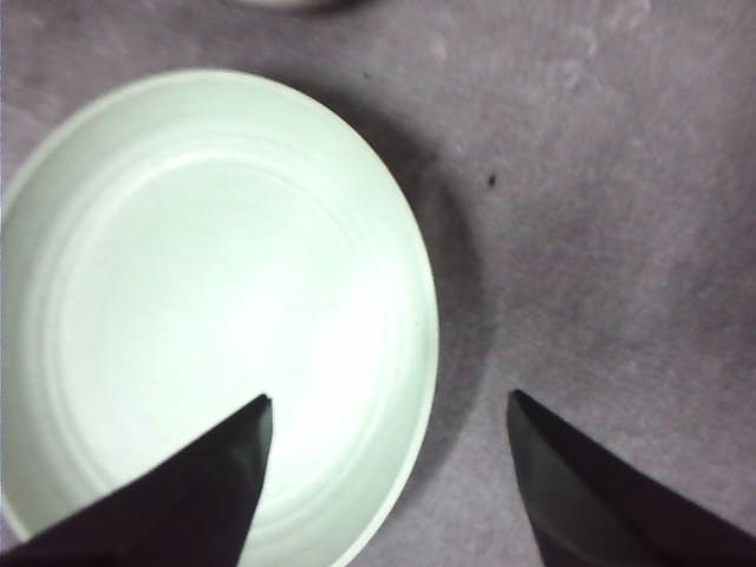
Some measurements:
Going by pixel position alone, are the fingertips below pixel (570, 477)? No.
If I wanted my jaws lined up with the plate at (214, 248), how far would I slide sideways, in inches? 2.8 in left, roughly.
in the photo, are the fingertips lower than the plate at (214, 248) Yes.
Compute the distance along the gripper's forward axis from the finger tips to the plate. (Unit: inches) Estimated 4.1 in.
